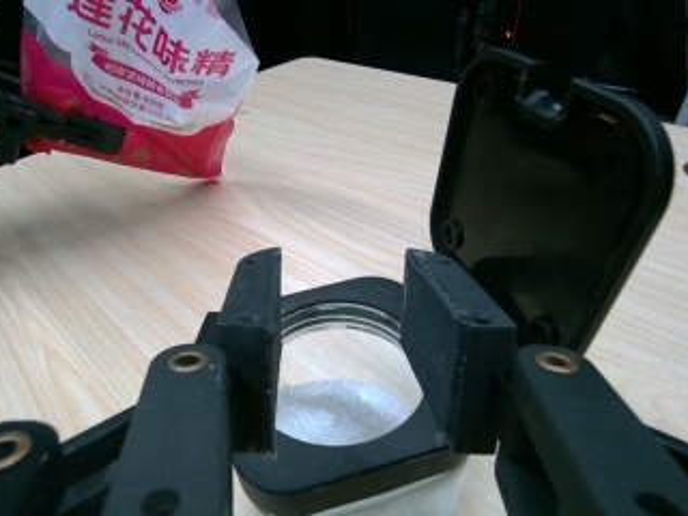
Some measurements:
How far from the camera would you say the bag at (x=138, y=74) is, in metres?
Estimated at 0.293 m.
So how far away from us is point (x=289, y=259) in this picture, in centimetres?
Depth: 32.3 cm.
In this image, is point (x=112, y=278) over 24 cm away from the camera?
Yes
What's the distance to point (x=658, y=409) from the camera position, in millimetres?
It's about 227 mm away.
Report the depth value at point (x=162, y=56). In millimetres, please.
Estimated at 290 mm.
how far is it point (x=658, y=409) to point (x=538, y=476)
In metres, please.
Estimated: 0.199 m.
